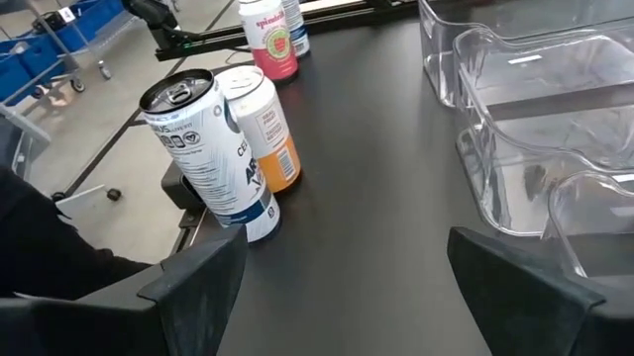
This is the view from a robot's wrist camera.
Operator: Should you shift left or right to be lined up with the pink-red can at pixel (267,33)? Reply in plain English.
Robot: Left, as far as I can tell.
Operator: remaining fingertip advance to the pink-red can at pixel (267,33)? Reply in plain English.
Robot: Estimated 43.0 cm.
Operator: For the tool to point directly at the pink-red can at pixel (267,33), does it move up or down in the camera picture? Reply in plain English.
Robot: Up, in its own frame.
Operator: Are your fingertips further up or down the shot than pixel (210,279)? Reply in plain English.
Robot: The fingertips are further up in the shot.
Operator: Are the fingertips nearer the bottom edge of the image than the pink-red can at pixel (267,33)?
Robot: Yes.
